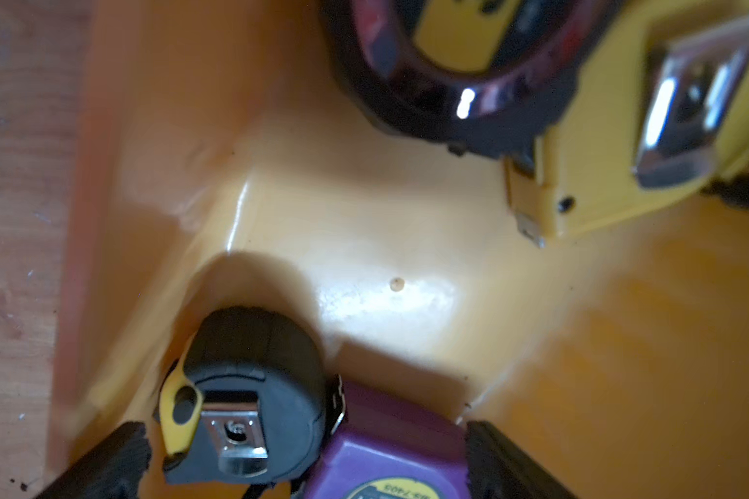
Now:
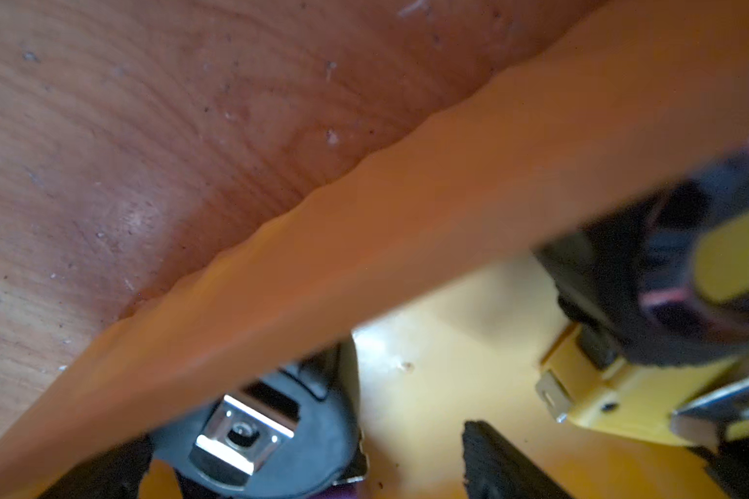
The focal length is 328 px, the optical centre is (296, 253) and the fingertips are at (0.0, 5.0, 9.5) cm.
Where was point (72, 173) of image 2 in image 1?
[63, 199]
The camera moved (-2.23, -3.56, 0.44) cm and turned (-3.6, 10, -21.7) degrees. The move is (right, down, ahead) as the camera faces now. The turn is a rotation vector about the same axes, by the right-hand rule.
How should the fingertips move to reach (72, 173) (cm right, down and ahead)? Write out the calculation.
In image 1: (63, 199)
Lens distortion: small
Corrected for the turn = (63, 199) rotated by (3.6, -10, 21.7) degrees = (8, 59)
Parallax in y = 59 - 173 = -114 px
Pixels from centre = 59 - 253 = -194 px
Depth = (focal length * move down - pixels from centre * move ahead) / parallax = (328 * (-3.56) - (-194) * 0.44) / (-114) = (-1167.68 - (-85.36)) / (-114) = -1082.32 / (-114) = 9.5 cm
Right of the camera = (x - centre x) * depth / focal length = (72 - 296) * 9.5 / 328 = -6.5 cm
Down from the camera = (y - centre y) * depth / focal length = (173 - 253) * 9.5 / 328 = -2.3 cm
Offset = (right, down, depth) - fingertips = (-6.5, -2.3, 9.5) - (0.0, 5.0, 9.5) = (-6.5, -7.3, 0.0) cm
Would closing now pinch that exact spot? no
